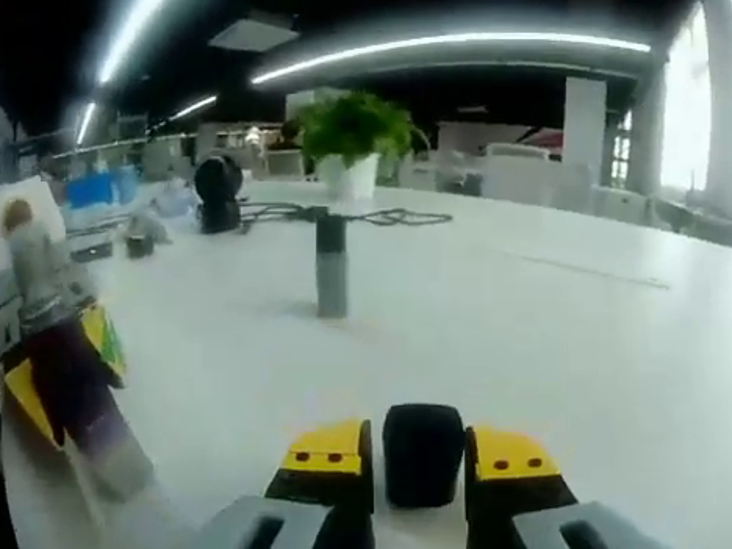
In this image, the depth of the surface at <635, 493> is roughly 86 millimetres.
From where the picture was taken, the surface at <629, 100> is about 3329 millimetres away.
Compared with the surface at <357, 485>, the surface at <571, 185> is farther from the lens by 1016 millimetres.
Between the surface at <240, 19> and the surface at <518, 78>, the greater distance from the camera belongs to the surface at <518, 78>.
As far as I can tell, the surface at <418, 232> is 572 millimetres from the camera.
As the crow flies, the surface at <418, 232> to the surface at <240, 19> is 3665 millimetres.
The distance separating the surface at <357, 485> and the surface at <635, 493> is roughly 130 millimetres.
